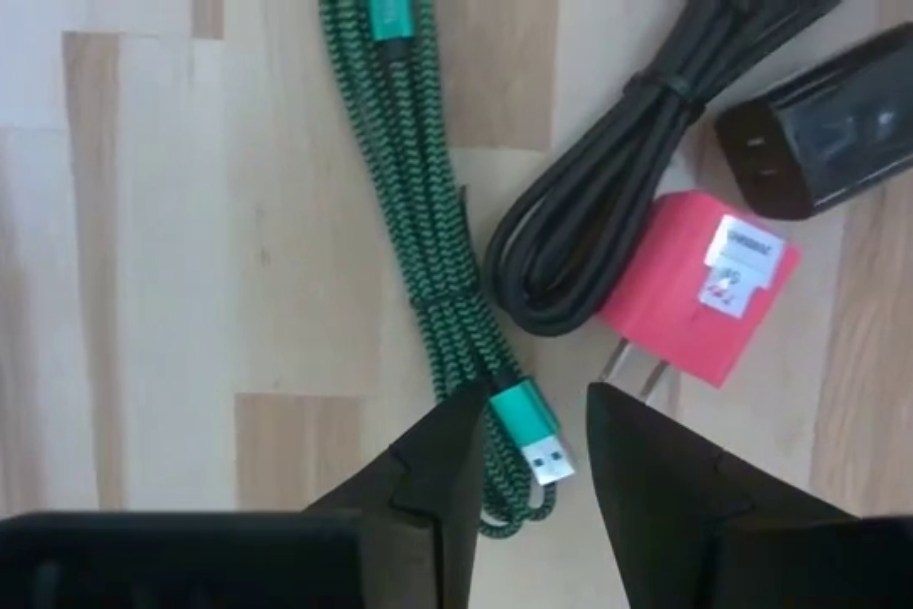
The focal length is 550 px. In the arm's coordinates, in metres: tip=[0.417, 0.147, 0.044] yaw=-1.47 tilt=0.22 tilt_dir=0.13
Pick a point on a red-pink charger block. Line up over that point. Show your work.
Red-pink charger block: pixel (695, 286)
Going straight down, the gripper lands at: (523, 343)
Error right in the image: about 0.038 m
Error up in the image: about 0.021 m
Image right, in the arm's axes = (cos(yaw), sin(yaw)) = (cos(-1.47), sin(-1.47)) = (0.101, -0.995)
Image up, in the arm's axes = (-sin(yaw), cos(yaw)) = (0.995, 0.101)
Move = error right * image right + error up * image up = 0.038 * (0.101, -0.995) + 0.021 * (0.995, 0.101) = (0.025, -0.036) m
Target = tip + move = (0.417, 0.147) + (0.025, -0.036) = (0.442, 0.111) m
Length of the move = sqrt(0.025^2 + (-0.036)^2) = 0.044 m
Lined up already (within 0.02 m)? 0.044 >= 0.02, so no
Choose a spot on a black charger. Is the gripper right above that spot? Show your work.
Black charger: pixel (841, 119)
Going straight down, the gripper lands at: (523, 343)
Error right in the image: about 0.070 m
Error up in the image: about 0.059 m
Image right, in the arm's axes = (cos(yaw), sin(yaw)) = (cos(-1.47), sin(-1.47)) = (0.101, -0.995)
Image up, in the arm's axes = (-sin(yaw), cos(yaw)) = (0.995, 0.101)
Move = error right * image right + error up * image up = 0.070 * (0.101, -0.995) + 0.059 * (0.995, 0.101) = (0.066, -0.064) m
Target = tip + move = (0.417, 0.147) + (0.066, -0.064) = (0.483, 0.083) m
Length of the move = sqrt(0.066^2 + (-0.064)^2) = 0.092 m
Lined up (within 0.02 m)? 0.092 >= 0.02, so no
